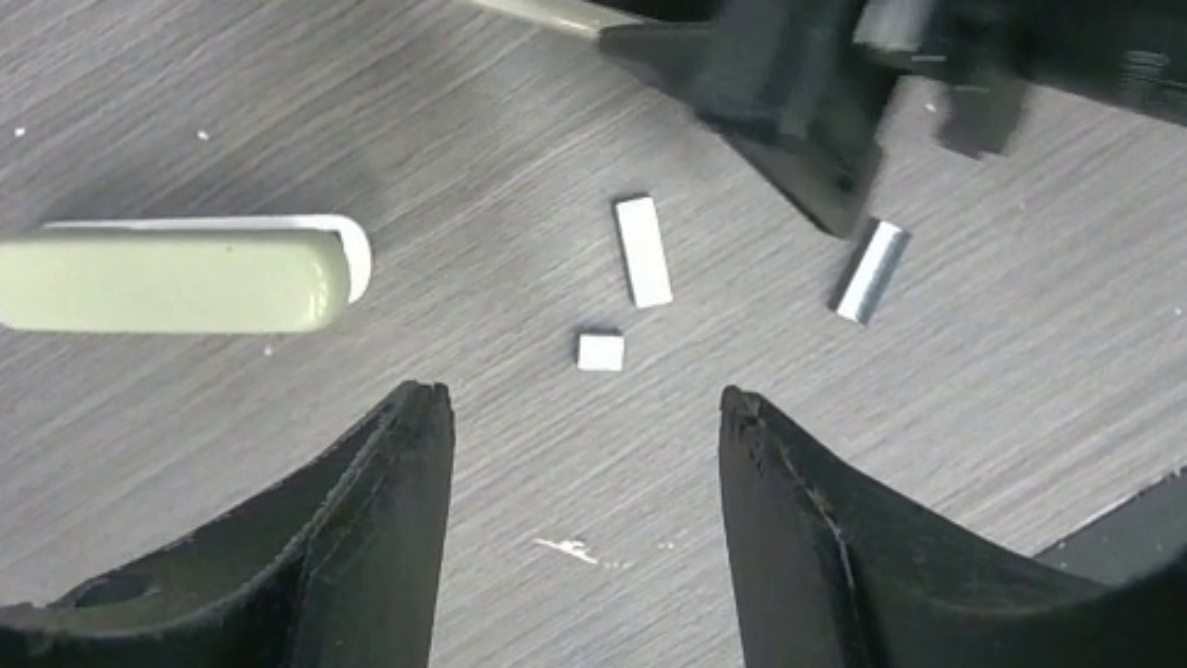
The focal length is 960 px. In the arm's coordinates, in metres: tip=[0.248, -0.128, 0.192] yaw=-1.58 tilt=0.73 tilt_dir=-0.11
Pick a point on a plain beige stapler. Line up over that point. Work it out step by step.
Plain beige stapler: pixel (174, 284)
Going straight down, the gripper lands at: (538, 263)
Gap right in the image ≈ -0.103 m
Gap up in the image ≈ 0.001 m
Image right, in the arm's axes = (cos(yaw), sin(yaw)) = (cos(-1.58), sin(-1.58)) = (-0.009, -1.000)
Image up, in the arm's axes = (-sin(yaw), cos(yaw)) = (1.000, -0.009)
Move = gap right × image right + gap up × image up = -0.103 × (-0.009, -1.000) + 0.001 × (1.000, -0.009) = (0.002, 0.103) m
New position = tip + move = (0.248, -0.128) + (0.002, 0.103) = (0.250, -0.025) m
Length of the move = √(0.002² + 0.103²) = 0.103 m
Lined up to begin with (within 0.02 m)? 0.103 ≥ 0.02, so no
